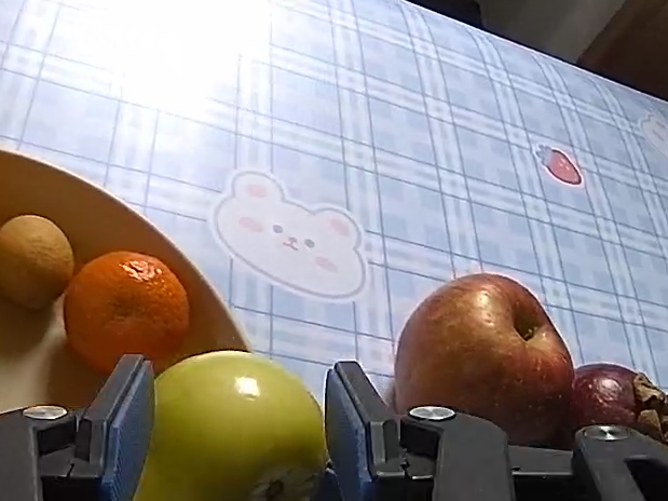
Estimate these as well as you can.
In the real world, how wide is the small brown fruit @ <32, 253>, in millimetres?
27 mm
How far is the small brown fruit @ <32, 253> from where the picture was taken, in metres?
0.238 m
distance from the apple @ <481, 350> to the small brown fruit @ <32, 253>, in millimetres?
143 mm
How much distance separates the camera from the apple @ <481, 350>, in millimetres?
245 mm
